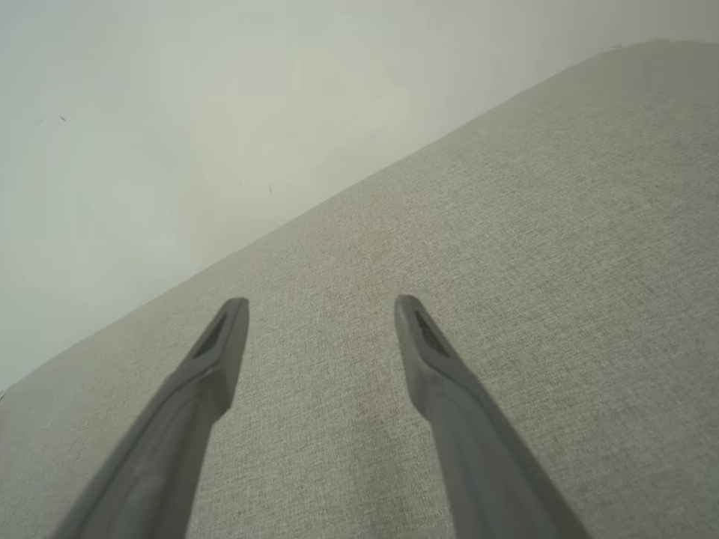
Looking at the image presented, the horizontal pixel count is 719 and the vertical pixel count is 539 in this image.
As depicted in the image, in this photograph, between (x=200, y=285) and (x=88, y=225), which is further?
(x=88, y=225)

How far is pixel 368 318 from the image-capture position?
23.3cm

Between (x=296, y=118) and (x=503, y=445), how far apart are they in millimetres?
556

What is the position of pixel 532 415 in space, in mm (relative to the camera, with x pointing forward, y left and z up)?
(153, -72, -61)

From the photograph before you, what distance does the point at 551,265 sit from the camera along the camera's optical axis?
8.01 inches

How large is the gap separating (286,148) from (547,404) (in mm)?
513

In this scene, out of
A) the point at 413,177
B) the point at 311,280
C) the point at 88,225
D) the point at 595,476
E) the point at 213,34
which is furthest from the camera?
the point at 88,225

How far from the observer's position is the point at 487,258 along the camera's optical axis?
228 millimetres

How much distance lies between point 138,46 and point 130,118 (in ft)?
0.314

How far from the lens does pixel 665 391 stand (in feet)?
0.457

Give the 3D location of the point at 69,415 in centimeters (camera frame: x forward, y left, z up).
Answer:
(32.1, 28.3, -14.2)

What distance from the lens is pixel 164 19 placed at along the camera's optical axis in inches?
18.31

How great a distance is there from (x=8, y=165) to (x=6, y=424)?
0.393 meters

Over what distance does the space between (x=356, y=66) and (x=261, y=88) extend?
5.28 inches

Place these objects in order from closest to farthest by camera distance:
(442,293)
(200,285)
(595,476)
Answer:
(595,476) < (442,293) < (200,285)

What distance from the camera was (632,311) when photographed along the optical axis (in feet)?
0.546

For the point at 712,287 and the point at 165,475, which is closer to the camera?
the point at 165,475

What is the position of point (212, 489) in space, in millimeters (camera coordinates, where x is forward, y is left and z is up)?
(190, 83, -124)

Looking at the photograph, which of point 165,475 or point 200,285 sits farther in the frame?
point 200,285

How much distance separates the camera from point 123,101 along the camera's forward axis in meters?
0.505

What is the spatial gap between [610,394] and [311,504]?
0.455 feet

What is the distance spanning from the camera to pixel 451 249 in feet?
0.811

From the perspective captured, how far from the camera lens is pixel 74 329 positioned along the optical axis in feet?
2.263
